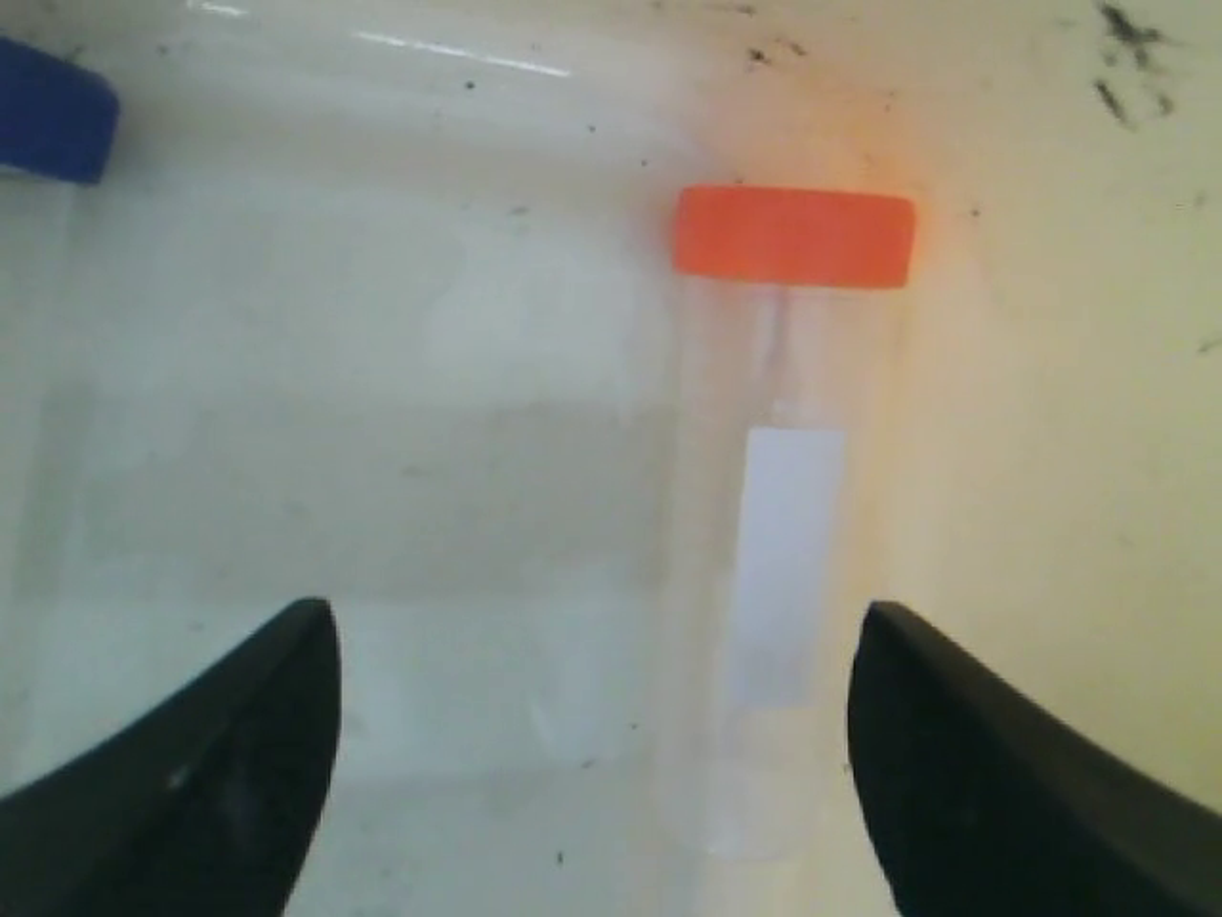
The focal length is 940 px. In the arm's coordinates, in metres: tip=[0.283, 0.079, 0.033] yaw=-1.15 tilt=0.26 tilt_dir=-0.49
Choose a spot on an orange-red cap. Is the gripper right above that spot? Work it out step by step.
Orange-red cap: at (795, 235)
Spot straight below the gripper: (557, 572)
Gap right in the image ~ 0.029 m
Gap up in the image ~ 0.055 m
Image right, in the arm's axes = (cos(yaw), sin(yaw)) = (cos(-1.15), sin(-1.15)) = (0.408, -0.913)
Image up, in the arm's axes = (-sin(yaw), cos(yaw)) = (0.913, 0.408)
Move = gap right * image right + gap up * image up = 0.029 * (0.408, -0.913) + 0.055 * (0.913, 0.408) = (0.062, -0.004) m
New position = tip + move = (0.283, 0.079) + (0.062, -0.004) = (0.345, 0.075) m
Distance to move = sqrt(0.062**2 + (-0.004)**2) = 0.062 m
Lined up (within 0.02 m)? 0.062 >= 0.02, so no
